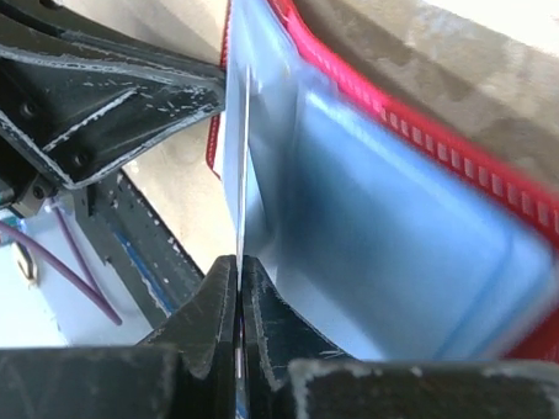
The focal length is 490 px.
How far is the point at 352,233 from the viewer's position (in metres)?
0.157

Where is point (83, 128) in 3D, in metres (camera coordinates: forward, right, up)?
(0.197, -0.082, 0.034)

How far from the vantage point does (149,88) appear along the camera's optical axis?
18.5cm

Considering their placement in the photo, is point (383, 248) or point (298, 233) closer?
point (383, 248)

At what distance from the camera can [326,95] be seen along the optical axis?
147mm

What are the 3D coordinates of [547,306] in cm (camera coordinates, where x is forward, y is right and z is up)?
(11.7, 6.3, -2.3)

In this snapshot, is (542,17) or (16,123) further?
(16,123)

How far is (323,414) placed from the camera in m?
0.031

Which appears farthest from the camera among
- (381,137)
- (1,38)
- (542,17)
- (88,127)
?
(88,127)

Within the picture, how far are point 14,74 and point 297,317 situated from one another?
156 mm

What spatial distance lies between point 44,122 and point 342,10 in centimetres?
12.7

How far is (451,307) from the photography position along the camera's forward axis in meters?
0.136

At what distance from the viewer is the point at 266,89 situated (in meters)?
0.163

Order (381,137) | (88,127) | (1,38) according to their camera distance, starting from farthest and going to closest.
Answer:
1. (88,127)
2. (1,38)
3. (381,137)

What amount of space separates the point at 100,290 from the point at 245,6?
1.247ft

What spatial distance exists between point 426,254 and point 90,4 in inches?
10.01

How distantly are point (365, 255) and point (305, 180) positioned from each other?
0.104 ft

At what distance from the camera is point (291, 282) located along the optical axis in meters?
0.193

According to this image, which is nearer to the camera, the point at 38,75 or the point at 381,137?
the point at 381,137

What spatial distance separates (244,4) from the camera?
0.537 feet

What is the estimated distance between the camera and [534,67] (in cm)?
11.1

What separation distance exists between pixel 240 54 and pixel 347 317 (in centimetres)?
10.0

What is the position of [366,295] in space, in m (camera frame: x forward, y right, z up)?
(0.162, 0.028, -0.028)
